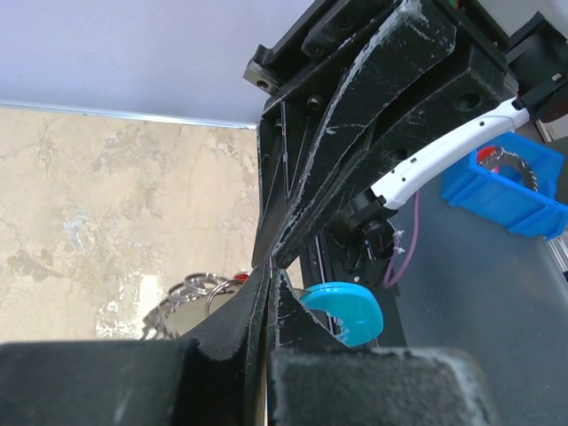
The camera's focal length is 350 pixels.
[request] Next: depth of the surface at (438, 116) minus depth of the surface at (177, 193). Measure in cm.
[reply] -45.3 cm.
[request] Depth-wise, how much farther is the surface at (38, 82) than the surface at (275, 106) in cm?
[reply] 44.0 cm.
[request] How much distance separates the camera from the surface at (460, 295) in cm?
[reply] 60.9 cm.
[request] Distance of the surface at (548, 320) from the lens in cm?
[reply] 62.9 cm.
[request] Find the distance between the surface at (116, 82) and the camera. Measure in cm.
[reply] 62.8 cm.
